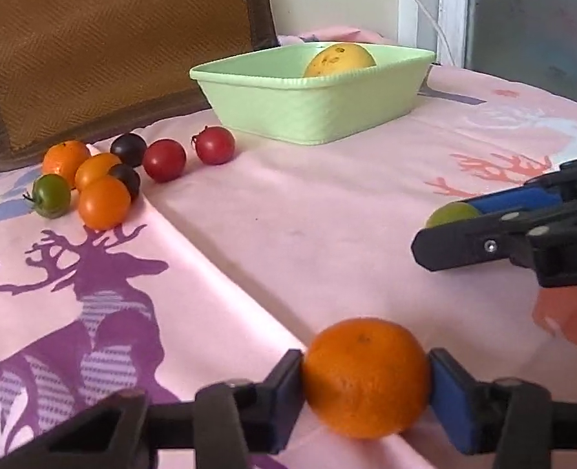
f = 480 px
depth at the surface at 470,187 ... 0.283 m.
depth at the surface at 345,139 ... 0.367 m.
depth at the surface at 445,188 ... 0.283 m.
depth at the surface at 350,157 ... 0.330 m.
